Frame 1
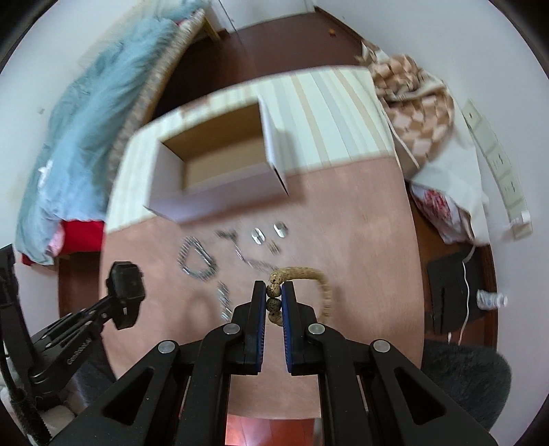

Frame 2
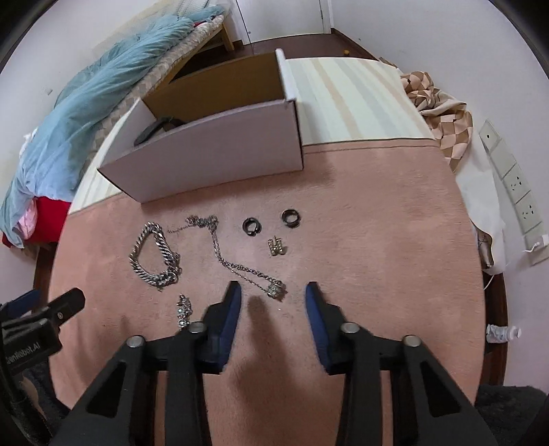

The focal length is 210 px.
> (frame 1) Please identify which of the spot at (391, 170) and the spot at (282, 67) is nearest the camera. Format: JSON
{"result": "spot at (391, 170)"}
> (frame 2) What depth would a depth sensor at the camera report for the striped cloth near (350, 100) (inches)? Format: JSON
{"result_in": 8.0}
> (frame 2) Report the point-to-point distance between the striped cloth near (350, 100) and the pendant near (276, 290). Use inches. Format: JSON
{"result_in": 8.9}
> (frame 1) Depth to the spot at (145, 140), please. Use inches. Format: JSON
{"result_in": 16.4}
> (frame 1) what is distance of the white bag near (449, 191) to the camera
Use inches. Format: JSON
{"result_in": 16.4}
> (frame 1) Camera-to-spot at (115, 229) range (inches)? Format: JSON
{"result_in": 14.4}
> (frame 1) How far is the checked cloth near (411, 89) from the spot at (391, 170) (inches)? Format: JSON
{"result_in": 21.5}
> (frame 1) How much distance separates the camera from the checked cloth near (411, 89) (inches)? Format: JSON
{"result_in": 18.3}
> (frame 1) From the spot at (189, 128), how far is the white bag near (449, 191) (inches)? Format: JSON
{"result_in": 24.6}
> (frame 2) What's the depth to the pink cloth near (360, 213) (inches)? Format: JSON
{"result_in": 5.8}
